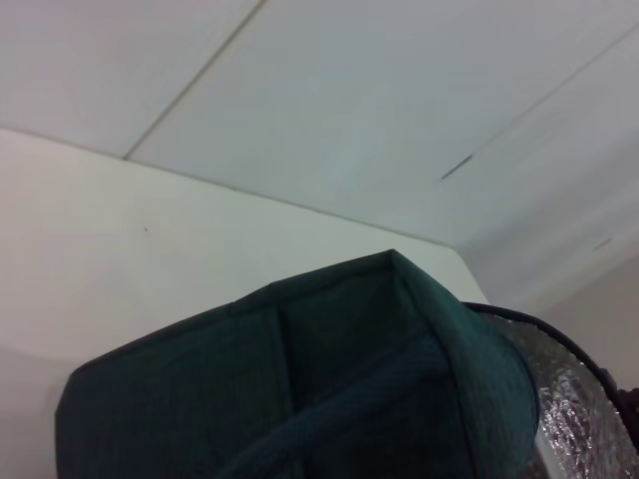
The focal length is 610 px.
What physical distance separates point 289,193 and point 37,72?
0.28m

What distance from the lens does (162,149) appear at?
485 mm

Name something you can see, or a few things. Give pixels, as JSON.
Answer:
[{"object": "bag", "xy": [301, 390]}]

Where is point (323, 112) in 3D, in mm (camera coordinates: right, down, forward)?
(9, -113, 528)

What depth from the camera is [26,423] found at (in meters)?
0.30

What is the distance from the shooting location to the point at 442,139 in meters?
0.65

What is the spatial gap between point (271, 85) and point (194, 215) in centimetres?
12.3

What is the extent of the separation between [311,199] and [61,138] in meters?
0.28

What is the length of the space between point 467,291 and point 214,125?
53.0 centimetres

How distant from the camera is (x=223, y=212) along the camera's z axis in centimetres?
53.6

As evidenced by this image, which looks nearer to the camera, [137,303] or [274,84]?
[137,303]

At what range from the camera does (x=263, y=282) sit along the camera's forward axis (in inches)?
20.43

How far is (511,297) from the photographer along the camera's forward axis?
1.39 m

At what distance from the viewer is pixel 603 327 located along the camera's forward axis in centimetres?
160.7

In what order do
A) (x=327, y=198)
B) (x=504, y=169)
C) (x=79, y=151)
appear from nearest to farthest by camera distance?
(x=79, y=151) < (x=327, y=198) < (x=504, y=169)

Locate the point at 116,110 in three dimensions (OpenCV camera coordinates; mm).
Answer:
(-138, -93, 431)

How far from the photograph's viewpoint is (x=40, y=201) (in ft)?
1.28

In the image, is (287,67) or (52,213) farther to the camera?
(287,67)
